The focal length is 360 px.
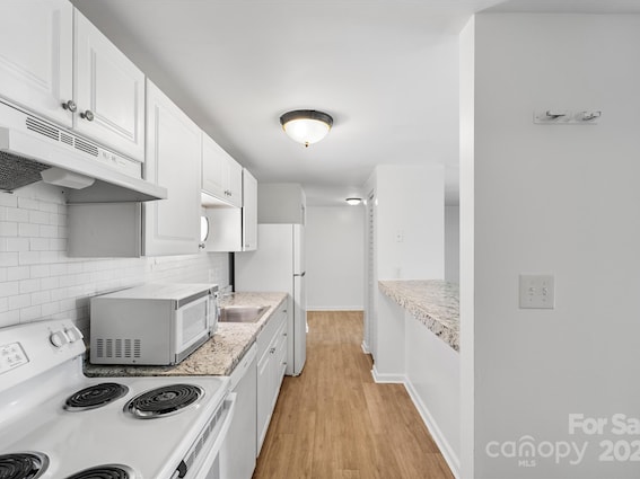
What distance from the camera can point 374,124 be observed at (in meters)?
2.41

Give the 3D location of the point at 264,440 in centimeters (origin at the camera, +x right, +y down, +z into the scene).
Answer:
(-41, 147, 264)

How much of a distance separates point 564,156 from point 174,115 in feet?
5.57

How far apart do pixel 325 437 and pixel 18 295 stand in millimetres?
2195

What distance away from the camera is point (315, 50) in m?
1.48

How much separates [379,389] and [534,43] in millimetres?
3172

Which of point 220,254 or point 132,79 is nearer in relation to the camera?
point 132,79

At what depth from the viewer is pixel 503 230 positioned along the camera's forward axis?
1.28 metres

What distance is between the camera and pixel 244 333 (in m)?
2.09

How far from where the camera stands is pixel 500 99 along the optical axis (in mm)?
1290

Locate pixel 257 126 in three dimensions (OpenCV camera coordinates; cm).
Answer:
(-42, -76, 244)

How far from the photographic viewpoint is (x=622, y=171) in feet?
4.22

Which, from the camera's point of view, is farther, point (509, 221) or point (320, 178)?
point (320, 178)

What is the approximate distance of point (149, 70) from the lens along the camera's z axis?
5.47ft

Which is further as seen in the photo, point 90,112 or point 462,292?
point 462,292

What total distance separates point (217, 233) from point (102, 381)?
5.55ft

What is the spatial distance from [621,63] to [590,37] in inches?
5.7

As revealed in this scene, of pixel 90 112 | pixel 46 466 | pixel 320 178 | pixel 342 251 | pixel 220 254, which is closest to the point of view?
pixel 46 466

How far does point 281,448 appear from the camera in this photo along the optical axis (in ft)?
8.37

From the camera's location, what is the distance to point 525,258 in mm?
1288

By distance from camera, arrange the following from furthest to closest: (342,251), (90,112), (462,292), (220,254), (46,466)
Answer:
(342,251) > (220,254) > (462,292) > (90,112) > (46,466)

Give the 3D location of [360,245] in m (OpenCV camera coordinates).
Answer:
(0.86, 0.12, 7.63)

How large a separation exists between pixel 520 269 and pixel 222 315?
7.74ft
